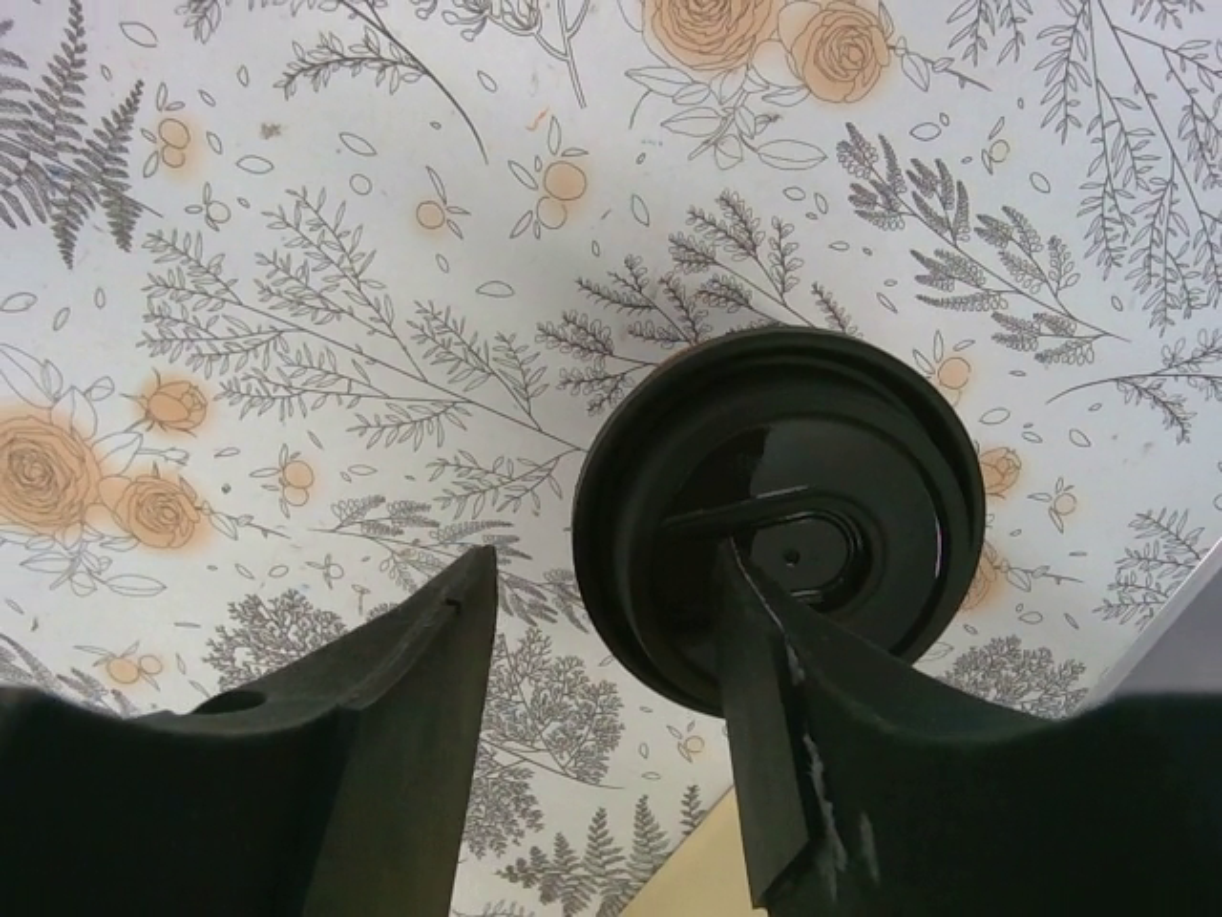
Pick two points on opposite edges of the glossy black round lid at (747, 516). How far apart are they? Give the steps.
Actual size ~ 8.5 cm
Endpoints: (577, 563), (975, 455)
Size in pixels = sqrt((975 - 577)**2 + (563 - 455)**2) = 412 px
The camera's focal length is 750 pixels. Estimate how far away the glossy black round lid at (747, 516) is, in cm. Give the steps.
Distance from the camera = focal length * actual size / size in pixels = 750 * 8.5 / 412 = 15.5 cm
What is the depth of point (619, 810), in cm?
29.5
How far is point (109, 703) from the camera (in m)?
0.279
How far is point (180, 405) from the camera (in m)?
0.246
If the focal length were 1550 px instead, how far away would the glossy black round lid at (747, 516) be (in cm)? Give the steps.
Distance from the camera = focal length * actual size / size in pixels = 1550 * 8.5 / 412 = 32.0 cm
